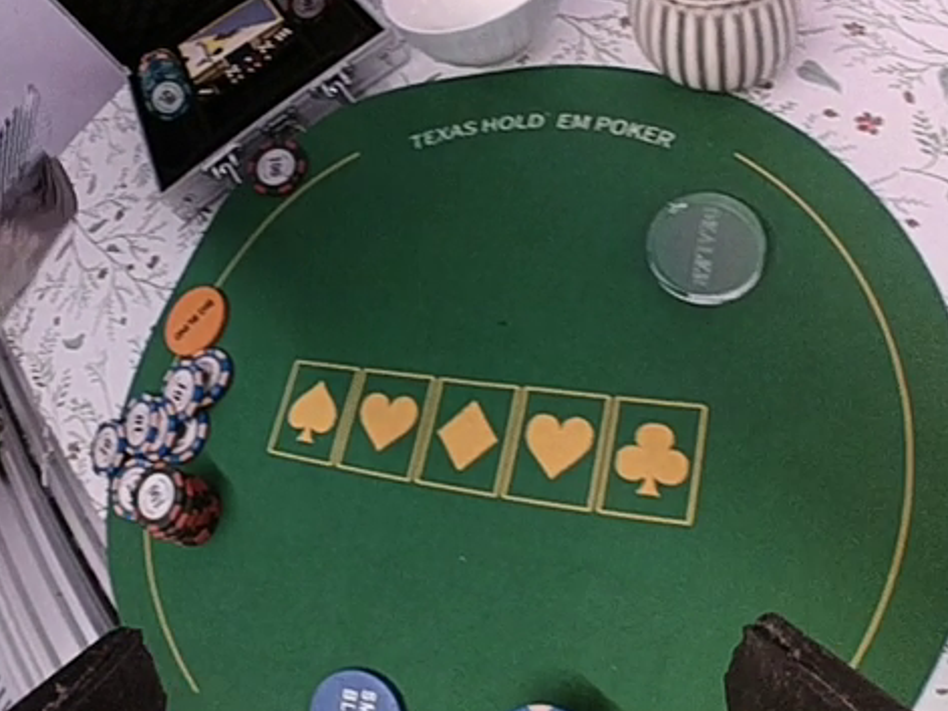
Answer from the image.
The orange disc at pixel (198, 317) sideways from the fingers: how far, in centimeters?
Approximately 15.4 centimeters to the left.
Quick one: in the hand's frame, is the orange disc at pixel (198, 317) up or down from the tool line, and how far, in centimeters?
The gripper should go 9.3 centimeters down.
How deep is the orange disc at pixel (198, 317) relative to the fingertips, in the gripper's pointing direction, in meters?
About 0.325 meters, forward only.
